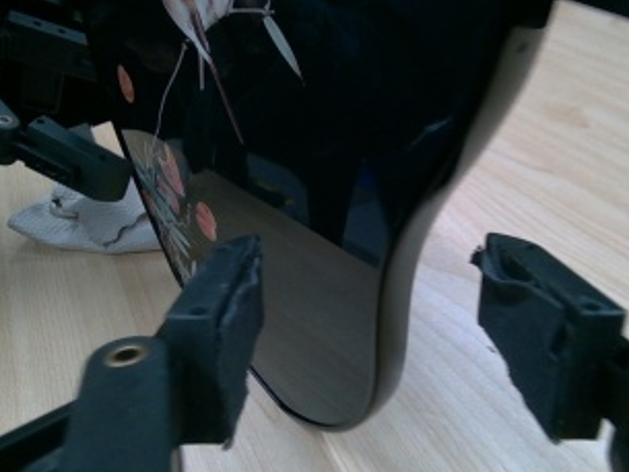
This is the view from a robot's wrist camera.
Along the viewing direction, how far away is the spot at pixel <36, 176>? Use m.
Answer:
Approx. 0.354 meters
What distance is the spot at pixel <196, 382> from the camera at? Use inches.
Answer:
Approx. 2.8 inches
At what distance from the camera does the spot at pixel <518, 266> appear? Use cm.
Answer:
Approx. 8.5 centimeters
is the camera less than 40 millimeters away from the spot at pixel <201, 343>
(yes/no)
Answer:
No
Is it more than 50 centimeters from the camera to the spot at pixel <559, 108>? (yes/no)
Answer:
No
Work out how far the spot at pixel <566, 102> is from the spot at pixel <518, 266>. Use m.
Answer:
Approx. 0.325 meters
